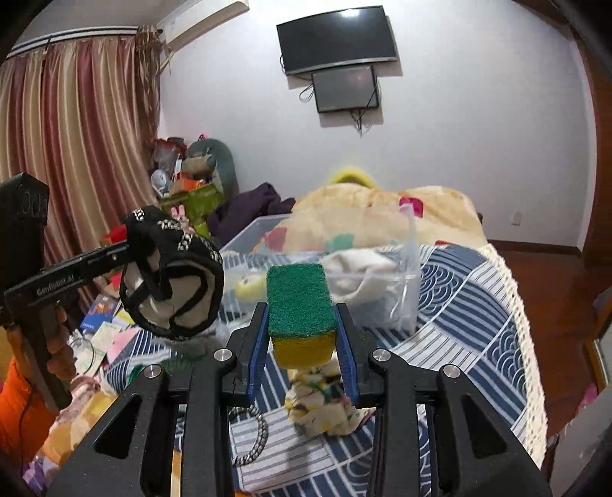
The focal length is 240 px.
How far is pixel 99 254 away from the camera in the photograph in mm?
134

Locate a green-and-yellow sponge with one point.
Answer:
(300, 306)

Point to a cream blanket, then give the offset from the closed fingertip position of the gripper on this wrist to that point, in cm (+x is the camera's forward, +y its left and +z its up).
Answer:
(363, 213), offset (20.2, -9.3, 9.5)

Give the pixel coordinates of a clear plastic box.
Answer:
(405, 283)

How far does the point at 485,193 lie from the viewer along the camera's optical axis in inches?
46.87

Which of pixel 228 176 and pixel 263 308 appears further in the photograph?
pixel 228 176

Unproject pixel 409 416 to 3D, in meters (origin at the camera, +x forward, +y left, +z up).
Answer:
(0.045, -0.029, -0.042)

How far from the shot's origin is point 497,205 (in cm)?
118.7

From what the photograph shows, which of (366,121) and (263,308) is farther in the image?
(366,121)

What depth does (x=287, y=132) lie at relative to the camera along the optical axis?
151.1cm

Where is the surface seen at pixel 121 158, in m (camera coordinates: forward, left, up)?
(1.360, 1.403, 0.762)

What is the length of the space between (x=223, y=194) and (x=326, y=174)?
788mm

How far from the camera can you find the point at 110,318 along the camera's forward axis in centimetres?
68.9

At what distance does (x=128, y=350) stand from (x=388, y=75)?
1.700 meters

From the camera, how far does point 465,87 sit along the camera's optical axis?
90.2cm

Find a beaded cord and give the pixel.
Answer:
[252,439]

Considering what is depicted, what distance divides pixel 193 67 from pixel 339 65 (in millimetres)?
1289

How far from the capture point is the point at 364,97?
1153mm

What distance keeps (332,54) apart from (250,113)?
2.458 ft

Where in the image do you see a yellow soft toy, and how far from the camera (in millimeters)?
(249,287), 266 millimeters

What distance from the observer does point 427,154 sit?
125.1 centimetres

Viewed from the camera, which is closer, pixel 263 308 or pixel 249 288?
pixel 263 308

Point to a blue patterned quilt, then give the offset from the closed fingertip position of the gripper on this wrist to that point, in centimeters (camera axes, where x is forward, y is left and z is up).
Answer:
(470, 306), offset (6.9, -18.2, -1.8)
